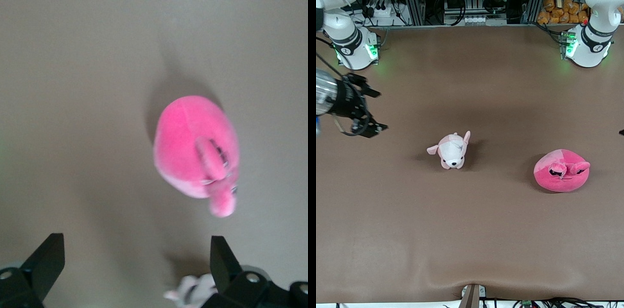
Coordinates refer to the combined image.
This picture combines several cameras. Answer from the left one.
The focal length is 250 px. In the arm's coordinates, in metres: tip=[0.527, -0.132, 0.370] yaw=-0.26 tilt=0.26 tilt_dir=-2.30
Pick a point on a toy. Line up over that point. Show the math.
Toy: pixel (193, 151)
Going straight down, the gripper lands at: (165, 145)
Gap right in the image ≈ 0.044 m
Gap up in the image ≈ -0.001 m
Image right, in the arm's axes = (cos(yaw), sin(yaw)) = (cos(-0.26), sin(-0.26)) = (0.966, -0.257)
Image up, in the arm's axes = (-sin(yaw), cos(yaw)) = (0.257, 0.966)
Move = gap right × image right + gap up × image up = 0.044 × (0.966, -0.257) + (-0.001) × (0.257, 0.966) = (0.042, -0.012) m
Target = tip + move = (0.527, -0.132) + (0.042, -0.012) = (0.569, -0.144) m
Distance to move = √(0.042² + (-0.012)²) = 0.044 m
Lined up already (within 0.02 m)? 0.044 ≥ 0.02, so no
